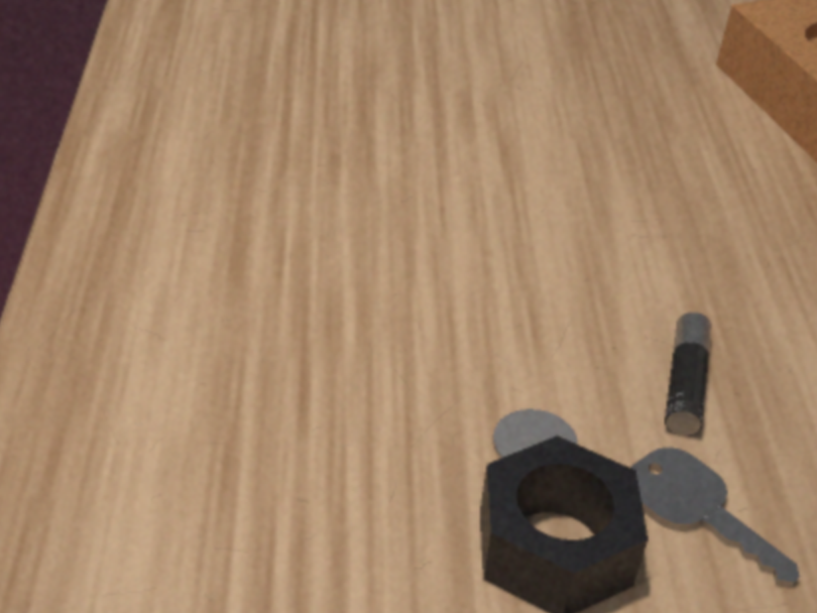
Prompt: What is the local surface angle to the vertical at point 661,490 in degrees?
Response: 90

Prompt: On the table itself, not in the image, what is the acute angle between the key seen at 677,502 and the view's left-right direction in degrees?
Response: 49

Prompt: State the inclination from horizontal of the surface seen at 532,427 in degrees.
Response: 0

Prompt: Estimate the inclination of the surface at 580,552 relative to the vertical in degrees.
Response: 90

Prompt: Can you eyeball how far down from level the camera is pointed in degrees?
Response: 41

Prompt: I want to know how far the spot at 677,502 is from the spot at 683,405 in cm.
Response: 3.1

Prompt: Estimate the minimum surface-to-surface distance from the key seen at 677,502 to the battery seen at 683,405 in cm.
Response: 0.8

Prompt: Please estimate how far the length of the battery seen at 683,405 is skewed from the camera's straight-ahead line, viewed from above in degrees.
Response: 11

